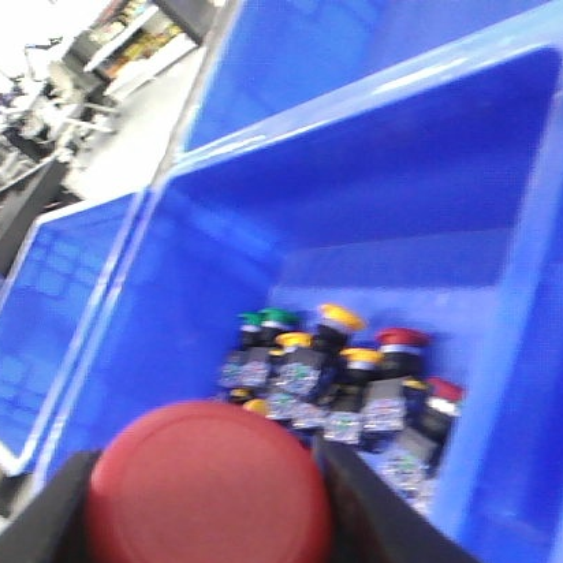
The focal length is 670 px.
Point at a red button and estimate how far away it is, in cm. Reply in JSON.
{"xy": [209, 511], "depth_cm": 9.2}
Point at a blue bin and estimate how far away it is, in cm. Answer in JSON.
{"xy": [15, 375], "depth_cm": 103.6}
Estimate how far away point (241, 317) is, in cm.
67.4
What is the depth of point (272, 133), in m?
0.475
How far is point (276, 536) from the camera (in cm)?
9.0
